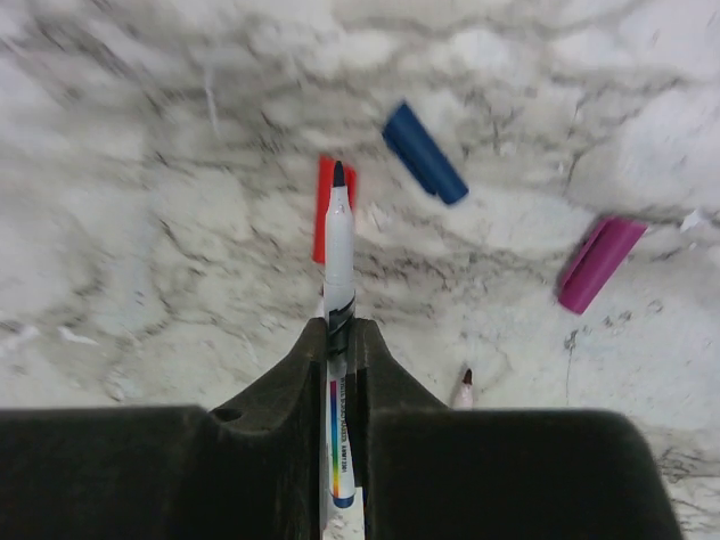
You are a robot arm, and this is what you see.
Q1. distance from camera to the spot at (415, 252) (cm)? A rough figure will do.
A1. ~19 cm

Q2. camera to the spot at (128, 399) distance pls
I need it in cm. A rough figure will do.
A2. ~22 cm

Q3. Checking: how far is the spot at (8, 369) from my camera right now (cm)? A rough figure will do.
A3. ~22 cm

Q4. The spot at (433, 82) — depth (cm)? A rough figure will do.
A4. ~16 cm

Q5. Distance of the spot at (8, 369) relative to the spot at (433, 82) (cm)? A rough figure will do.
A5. ~24 cm

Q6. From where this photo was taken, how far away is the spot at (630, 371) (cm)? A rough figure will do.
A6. ~19 cm

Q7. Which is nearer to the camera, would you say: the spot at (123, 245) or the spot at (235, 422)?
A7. The spot at (235, 422)

